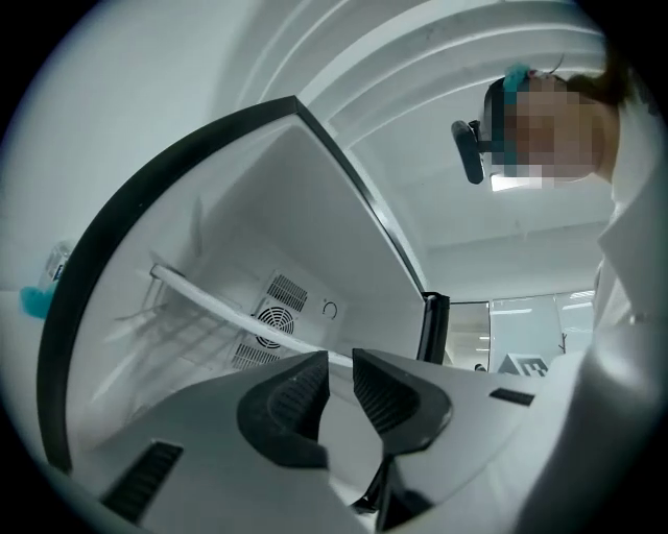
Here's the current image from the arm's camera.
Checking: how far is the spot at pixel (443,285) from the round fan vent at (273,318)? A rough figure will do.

about 116 inches

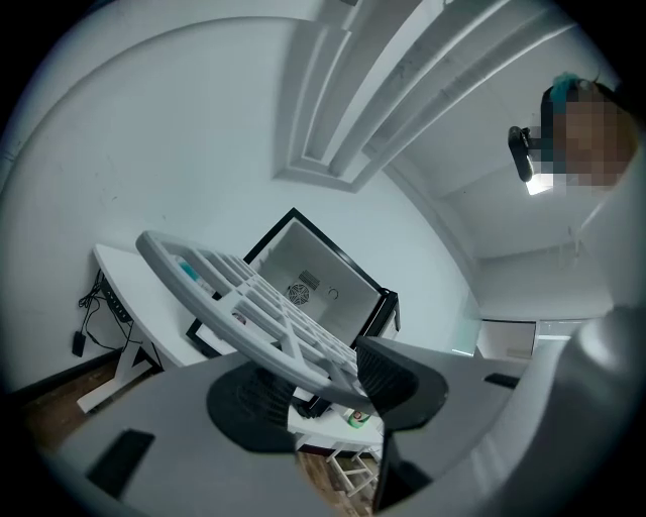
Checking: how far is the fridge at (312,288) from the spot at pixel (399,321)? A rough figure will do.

about 17 inches

